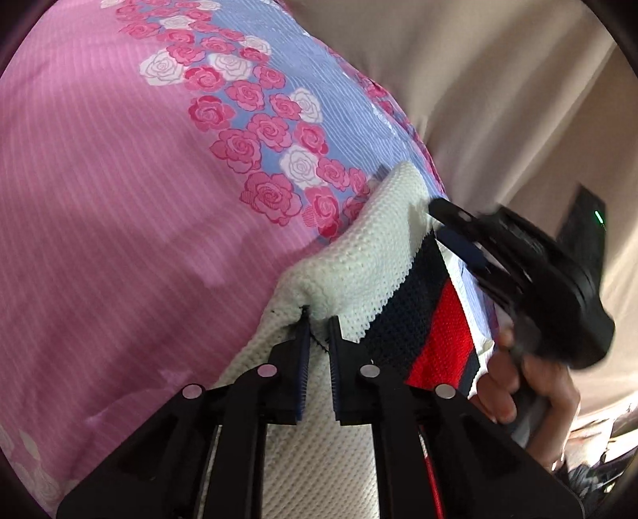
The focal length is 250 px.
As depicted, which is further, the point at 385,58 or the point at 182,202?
the point at 385,58

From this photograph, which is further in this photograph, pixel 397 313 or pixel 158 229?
pixel 397 313

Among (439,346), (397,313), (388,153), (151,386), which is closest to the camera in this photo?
(151,386)

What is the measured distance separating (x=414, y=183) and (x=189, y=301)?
0.667 feet

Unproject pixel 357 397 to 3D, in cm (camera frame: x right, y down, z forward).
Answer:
(1.3, 4.5, 7.1)

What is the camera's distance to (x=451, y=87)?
0.940 feet

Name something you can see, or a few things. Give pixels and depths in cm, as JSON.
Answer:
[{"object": "sweater", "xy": [359, 256], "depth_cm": 13.7}, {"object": "rose-print bedsheet", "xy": [119, 199], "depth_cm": 8.0}]

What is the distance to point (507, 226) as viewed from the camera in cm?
11.7

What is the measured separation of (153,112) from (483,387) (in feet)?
0.882

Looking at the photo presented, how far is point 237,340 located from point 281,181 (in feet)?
0.313

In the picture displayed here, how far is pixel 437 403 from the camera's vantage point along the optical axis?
61mm

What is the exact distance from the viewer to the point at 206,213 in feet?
0.357

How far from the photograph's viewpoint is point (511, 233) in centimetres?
11.5

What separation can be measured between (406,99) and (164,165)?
0.406 metres

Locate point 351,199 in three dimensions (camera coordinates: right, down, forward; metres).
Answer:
(0.026, -0.047, 0.188)

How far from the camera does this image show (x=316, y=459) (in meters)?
0.093

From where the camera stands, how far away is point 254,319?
0.371 ft

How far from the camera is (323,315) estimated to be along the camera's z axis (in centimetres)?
11.9
